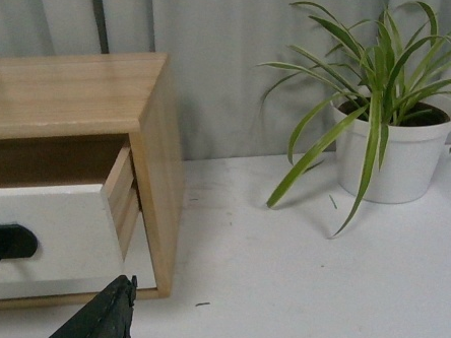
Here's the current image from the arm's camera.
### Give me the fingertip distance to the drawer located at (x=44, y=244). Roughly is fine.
Approximately 0.24 m.

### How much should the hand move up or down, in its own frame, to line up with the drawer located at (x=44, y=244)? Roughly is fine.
0.11 m down.

